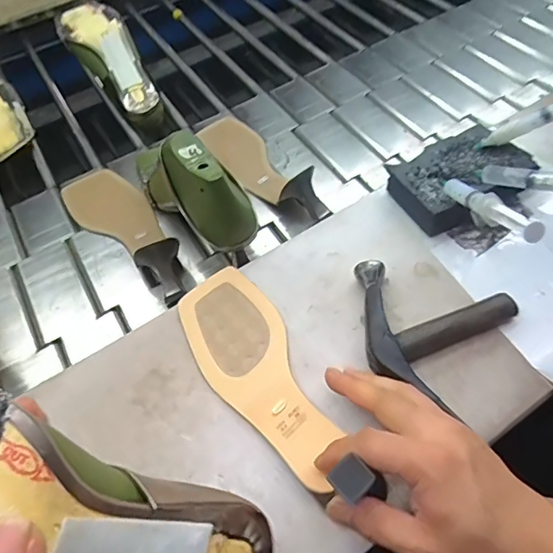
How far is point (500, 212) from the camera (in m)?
0.39
